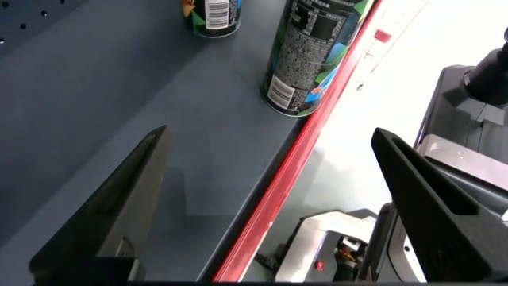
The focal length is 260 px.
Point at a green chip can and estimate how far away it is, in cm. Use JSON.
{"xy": [320, 25], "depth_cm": 17.9}
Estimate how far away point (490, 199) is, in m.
0.416
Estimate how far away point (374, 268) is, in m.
0.396
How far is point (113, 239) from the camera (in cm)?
7.3
